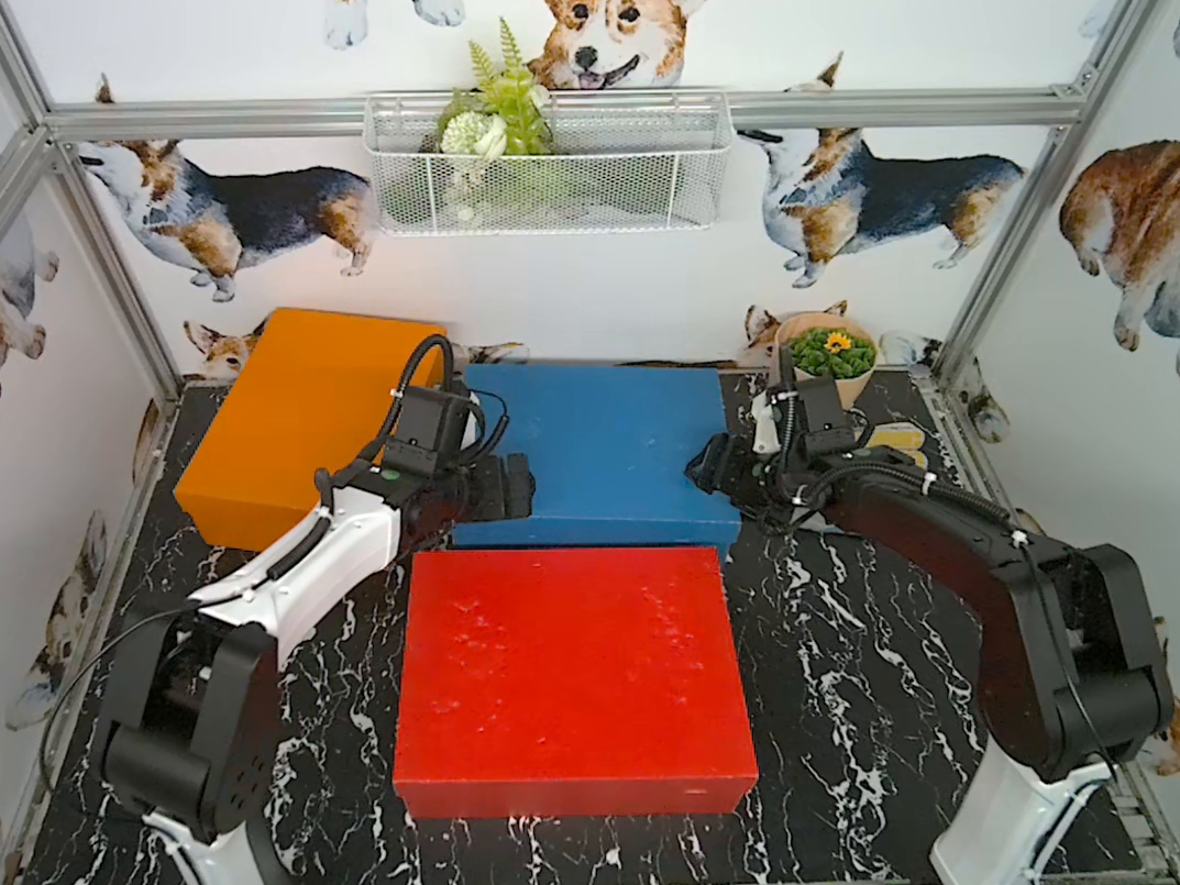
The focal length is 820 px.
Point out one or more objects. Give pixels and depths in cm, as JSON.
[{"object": "red shoebox", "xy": [616, 682], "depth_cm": 79.2}, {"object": "green artificial fern plant", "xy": [502, 117], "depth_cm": 84.0}, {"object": "white wire mesh basket", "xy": [442, 162], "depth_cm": 85.5}]
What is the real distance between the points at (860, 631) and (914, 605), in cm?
8.1
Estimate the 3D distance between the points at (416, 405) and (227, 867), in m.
0.38
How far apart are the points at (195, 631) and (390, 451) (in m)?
0.26
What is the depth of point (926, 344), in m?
1.26
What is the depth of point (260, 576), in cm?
53.7
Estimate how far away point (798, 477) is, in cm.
74.0
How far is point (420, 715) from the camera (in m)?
0.79
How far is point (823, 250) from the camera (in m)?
1.13
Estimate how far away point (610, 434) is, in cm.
101.7
